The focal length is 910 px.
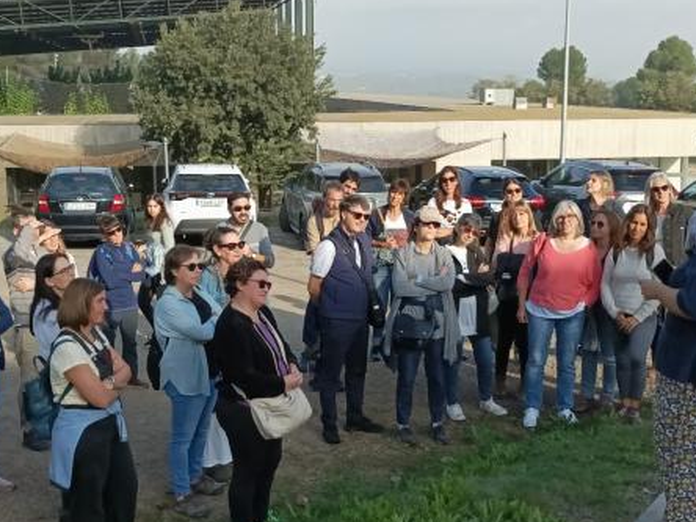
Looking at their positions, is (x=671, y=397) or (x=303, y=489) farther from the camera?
(x=303, y=489)

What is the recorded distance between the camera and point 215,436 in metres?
6.08

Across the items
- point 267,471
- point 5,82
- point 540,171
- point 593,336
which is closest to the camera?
point 267,471

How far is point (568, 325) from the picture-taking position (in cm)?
686

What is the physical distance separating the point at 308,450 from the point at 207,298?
1.65m

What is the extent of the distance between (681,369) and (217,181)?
12.9 m

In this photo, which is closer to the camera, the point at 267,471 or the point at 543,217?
the point at 267,471

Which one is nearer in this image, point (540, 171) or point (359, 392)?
point (359, 392)

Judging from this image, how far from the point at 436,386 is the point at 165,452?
6.85ft

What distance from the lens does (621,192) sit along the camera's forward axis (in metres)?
16.0

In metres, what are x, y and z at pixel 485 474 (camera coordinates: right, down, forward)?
(0.88, 1.37, 5.78)

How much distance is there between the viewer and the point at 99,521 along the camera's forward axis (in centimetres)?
463

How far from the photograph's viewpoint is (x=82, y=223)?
639 inches

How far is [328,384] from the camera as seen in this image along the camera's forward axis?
6.82 metres

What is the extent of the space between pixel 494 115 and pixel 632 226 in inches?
1121

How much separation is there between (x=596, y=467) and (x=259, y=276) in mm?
2540

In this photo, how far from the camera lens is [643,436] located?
6.47 metres

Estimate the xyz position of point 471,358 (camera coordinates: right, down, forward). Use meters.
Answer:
(1.27, 1.00, 9.32)

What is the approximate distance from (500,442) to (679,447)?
105 inches

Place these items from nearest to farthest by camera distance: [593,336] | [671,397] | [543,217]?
[671,397] → [593,336] → [543,217]

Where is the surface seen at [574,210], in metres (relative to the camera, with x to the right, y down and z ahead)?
(1.68, -0.37, 6.72)

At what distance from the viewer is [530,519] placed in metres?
4.63

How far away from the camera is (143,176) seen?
2840 centimetres
